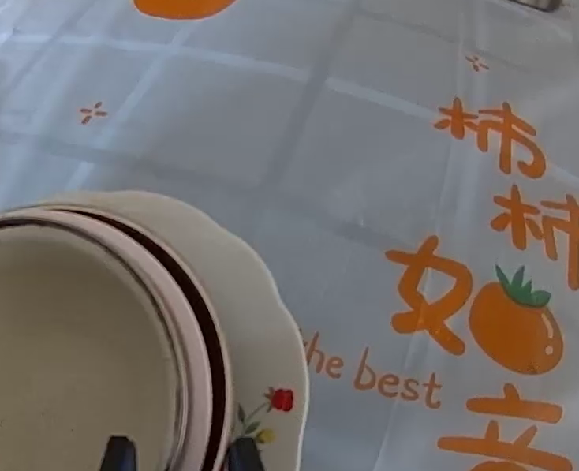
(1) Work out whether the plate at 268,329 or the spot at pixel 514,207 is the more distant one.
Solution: The spot at pixel 514,207
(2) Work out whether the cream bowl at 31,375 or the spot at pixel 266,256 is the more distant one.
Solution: The spot at pixel 266,256
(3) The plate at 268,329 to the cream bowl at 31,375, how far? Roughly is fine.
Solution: 9 centimeters
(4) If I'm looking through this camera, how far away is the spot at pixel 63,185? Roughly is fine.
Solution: 25 centimeters
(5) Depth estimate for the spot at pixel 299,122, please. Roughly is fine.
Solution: 29 centimeters
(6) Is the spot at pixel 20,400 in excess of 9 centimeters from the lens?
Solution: Yes
